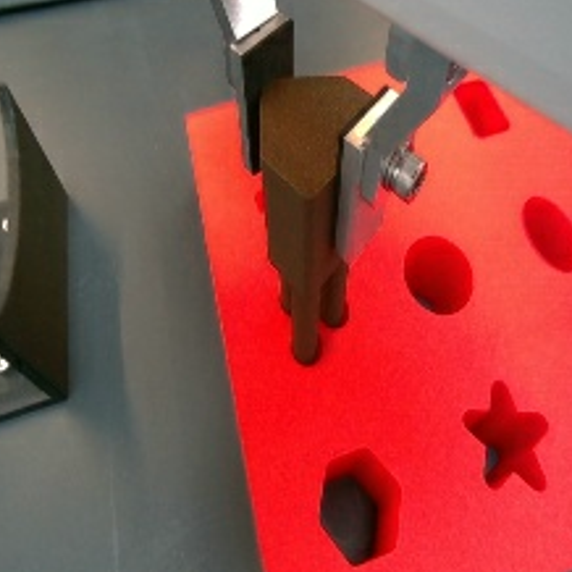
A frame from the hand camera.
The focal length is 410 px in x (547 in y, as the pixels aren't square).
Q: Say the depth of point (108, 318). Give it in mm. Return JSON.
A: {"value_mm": 258}
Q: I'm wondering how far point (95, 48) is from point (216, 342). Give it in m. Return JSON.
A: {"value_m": 0.239}
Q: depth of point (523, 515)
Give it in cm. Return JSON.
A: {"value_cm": 16.9}
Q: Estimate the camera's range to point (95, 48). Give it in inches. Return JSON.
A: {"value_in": 13.7}
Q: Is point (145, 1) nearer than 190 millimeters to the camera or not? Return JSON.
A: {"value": false}
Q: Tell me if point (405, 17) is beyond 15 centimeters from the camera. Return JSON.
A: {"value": false}
